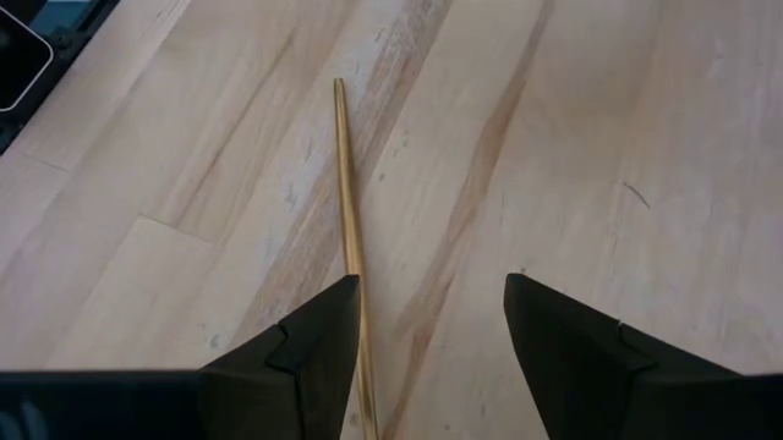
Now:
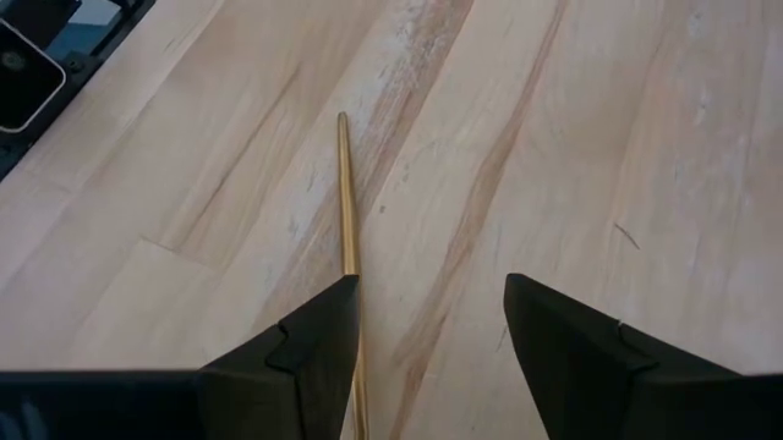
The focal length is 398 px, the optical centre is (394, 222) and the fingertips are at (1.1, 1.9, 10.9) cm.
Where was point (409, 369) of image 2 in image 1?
[415, 336]
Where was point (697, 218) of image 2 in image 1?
[712, 172]
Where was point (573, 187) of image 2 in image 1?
[579, 148]
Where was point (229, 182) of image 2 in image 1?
[225, 154]
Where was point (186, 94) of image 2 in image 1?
[177, 67]
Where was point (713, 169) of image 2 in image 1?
[730, 121]
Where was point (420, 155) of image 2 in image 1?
[420, 120]
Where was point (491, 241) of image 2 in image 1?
[495, 207]
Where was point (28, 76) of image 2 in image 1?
[12, 53]
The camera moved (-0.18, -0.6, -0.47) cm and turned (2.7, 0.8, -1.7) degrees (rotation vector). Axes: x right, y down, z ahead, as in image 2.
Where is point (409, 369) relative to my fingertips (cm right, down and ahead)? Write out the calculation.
Same point in image 1: (415, 336)
Lens distortion: small
Corrected for the turn = (415, 336) rotated by (-2.7, -0.8, 1.7) degrees = (406, 357)
Shift in y = 357 - 369 = -12 px
Pixels from centre = 357 - 222 = 135 px
Depth = (focal length · move down - pixels from centre · move ahead) / shift = (398 · (-0.6) - 135 · (-0.47)) / (-12) = (-238.8 - (-63.45)) / (-12) = -175.35 / (-12) = 14.6 cm
Right of the camera = (x - centre x) · depth / focal length = (409 - 394) · 14.6 / 398 = 0.6 cm
Down from the camera = (y - centre y) · depth / focal length = (369 - 222) · 14.6 / 398 = 5.4 cm
Offset = (right, down, depth) - fingertips = (0.6, 5.4, 14.6) - (1.1, 1.9, 10.9) = (-0.5, 3.5, 3.7) cm
Would closing now pinch that exact spot? no
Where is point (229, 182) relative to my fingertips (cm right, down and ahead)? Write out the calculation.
Same point in image 1: (225, 154)
Lens distortion: small
Corrected for the turn = (225, 154) rotated by (-2.7, -0.8, 1.7) degrees = (221, 168)
Shift in y = 168 - 182 = -14 px
Pixels from centre = 168 - 222 = -54 px
Depth = (focal length · move down - pixels from centre · move ahead) / shift = (398 · (-0.6) - (-54) · (-0.47)) / (-14) = (-238.8 - 25.38) / (-14) = -264.18 / (-14) = 18.9 cm
Right of the camera = (x - centre x) · depth / focal length = (229 - 394) · 18.9 / 398 = -7.8 cm
Down from the camera = (y - centre y) · depth / focal length = (182 - 222) · 18.9 / 398 = -1.9 cm
Offset = (right, down, depth) - fingertips = (-7.8, -1.9, 18.9) - (1.1, 1.9, 10.9) = (-8.9, -3.8, 8.0) cm
Would closing now pinch that exact spot? no
